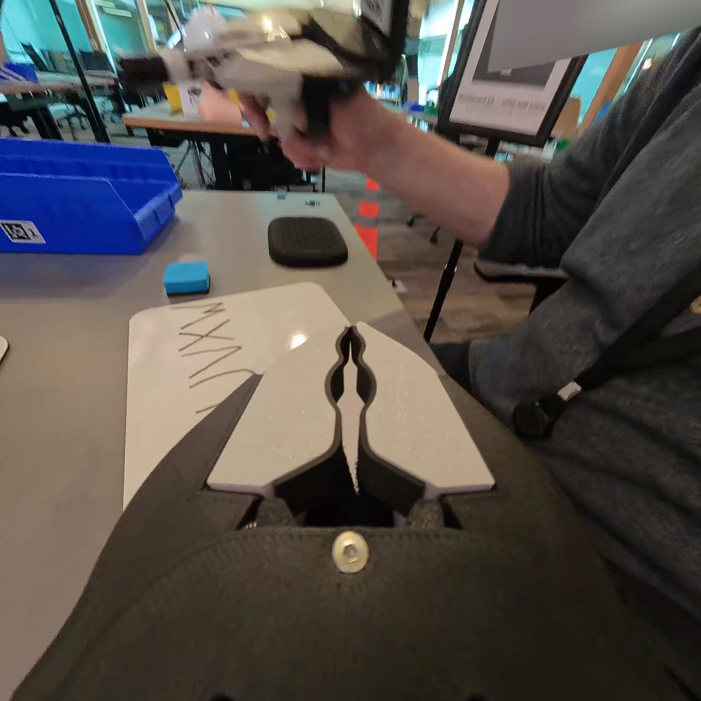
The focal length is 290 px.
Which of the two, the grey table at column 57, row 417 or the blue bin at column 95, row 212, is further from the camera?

blue bin

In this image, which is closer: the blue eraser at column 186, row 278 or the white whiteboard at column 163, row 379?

white whiteboard

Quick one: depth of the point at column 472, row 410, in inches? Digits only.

3.2

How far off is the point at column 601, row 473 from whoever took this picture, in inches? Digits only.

8.2

